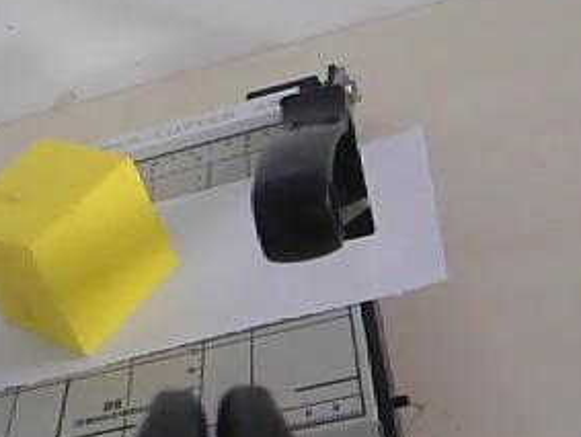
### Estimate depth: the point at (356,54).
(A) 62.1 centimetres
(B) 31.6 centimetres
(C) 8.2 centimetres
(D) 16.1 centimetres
A

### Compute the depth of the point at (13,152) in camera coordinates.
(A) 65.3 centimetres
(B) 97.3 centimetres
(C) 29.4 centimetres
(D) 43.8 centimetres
A

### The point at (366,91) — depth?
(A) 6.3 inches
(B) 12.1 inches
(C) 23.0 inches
C

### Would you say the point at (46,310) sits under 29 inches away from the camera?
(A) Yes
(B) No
A

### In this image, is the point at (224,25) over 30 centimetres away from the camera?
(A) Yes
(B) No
A

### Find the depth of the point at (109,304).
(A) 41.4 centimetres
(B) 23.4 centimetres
A

